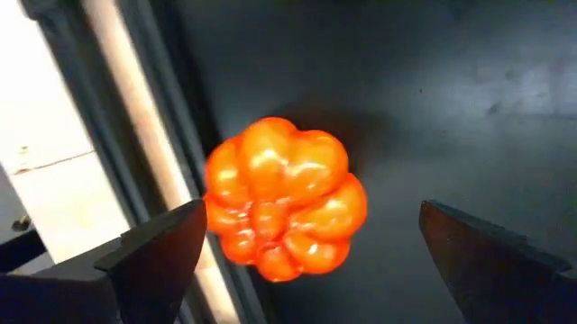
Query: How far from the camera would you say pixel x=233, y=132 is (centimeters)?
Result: It's 17.4 centimeters away.
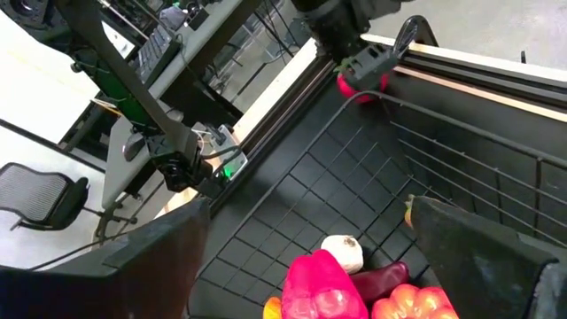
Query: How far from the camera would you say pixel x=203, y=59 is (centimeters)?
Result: It's 76.5 centimeters away.
